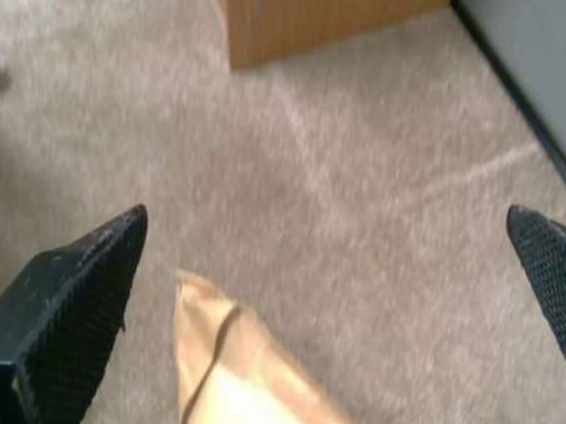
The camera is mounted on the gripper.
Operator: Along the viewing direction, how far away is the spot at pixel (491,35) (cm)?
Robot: It's 53.7 cm away.
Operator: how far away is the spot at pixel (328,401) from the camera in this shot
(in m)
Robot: Somewhere near 0.304 m.
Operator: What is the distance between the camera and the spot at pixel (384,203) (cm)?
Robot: 44.2 cm from the camera.
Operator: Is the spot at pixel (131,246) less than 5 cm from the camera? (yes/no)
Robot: no
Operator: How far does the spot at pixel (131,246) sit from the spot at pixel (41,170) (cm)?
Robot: The distance is about 40.3 cm.
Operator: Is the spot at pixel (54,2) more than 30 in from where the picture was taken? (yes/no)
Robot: no
